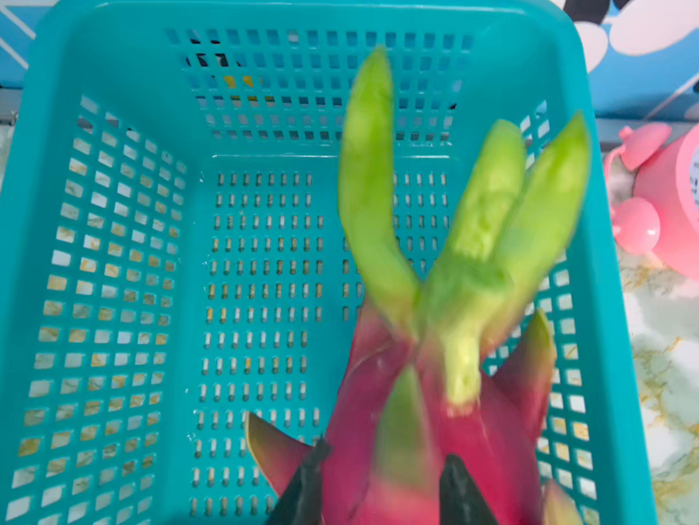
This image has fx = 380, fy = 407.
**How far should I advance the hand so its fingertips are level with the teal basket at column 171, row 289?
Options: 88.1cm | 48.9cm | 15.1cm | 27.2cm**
15.1cm

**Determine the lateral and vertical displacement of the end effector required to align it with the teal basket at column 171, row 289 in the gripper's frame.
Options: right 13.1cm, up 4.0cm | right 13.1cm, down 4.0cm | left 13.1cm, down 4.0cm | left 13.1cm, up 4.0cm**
left 13.1cm, down 4.0cm

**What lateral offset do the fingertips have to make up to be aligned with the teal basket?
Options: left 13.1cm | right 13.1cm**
left 13.1cm

